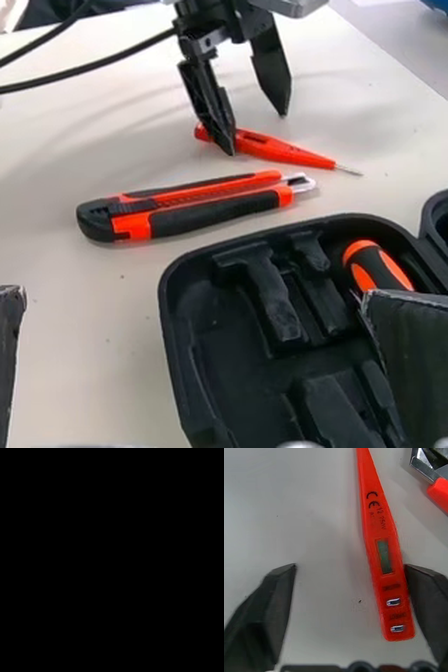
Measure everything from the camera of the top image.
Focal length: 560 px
- Please tell me the depth of the open case seen at (x=306, y=362) as seen from the camera. (Unit: centimetres)
= 27.0
- Quick question, how long is the knife seen at (x=194, y=207) (centimetres)?
= 15.3
- depth from camera for the tester seen at (x=271, y=146)
(Unit: centimetres)
= 39.5
